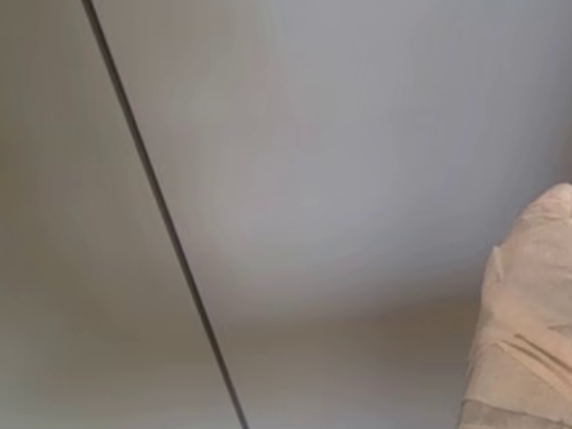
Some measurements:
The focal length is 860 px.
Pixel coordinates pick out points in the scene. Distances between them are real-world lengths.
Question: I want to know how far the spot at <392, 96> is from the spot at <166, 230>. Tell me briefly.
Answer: Somewhere around 14.6 cm.

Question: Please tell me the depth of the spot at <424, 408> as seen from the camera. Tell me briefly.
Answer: Roughly 64.7 cm.

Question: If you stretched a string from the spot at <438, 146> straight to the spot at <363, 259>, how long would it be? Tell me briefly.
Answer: About 9.3 cm apart.

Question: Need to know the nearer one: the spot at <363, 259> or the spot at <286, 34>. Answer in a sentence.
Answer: The spot at <286, 34> is closer to the camera.

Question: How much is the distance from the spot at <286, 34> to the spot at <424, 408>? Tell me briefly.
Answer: Around 33.2 cm.

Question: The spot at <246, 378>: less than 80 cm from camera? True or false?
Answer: True.

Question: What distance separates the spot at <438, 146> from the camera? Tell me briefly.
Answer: 48.8 cm, roughly.

